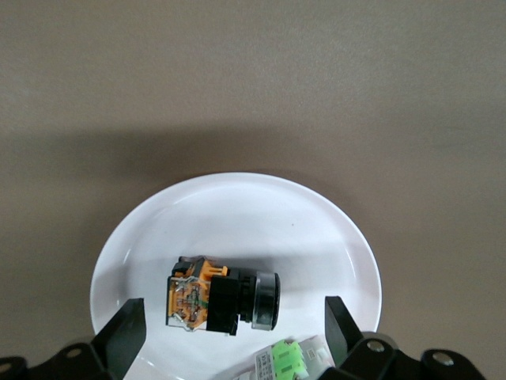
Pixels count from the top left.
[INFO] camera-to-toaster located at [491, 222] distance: not visible
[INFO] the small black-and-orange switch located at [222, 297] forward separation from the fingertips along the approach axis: 16 millimeters
